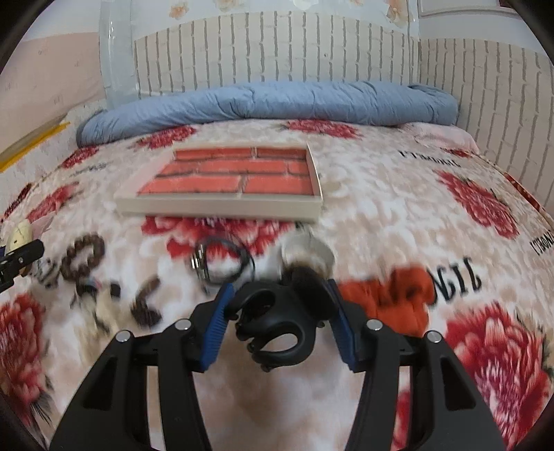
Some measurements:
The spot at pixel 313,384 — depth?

around 128 mm

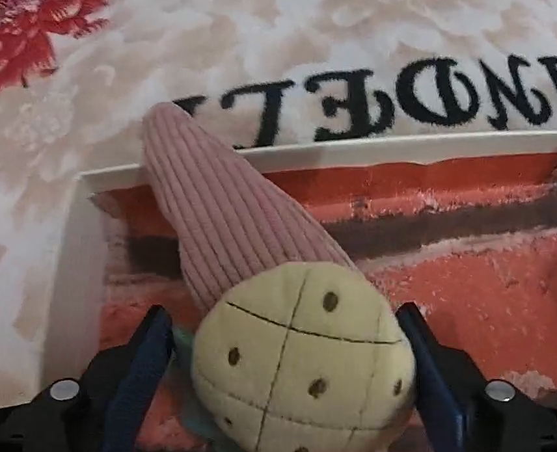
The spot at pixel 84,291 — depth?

around 133 mm

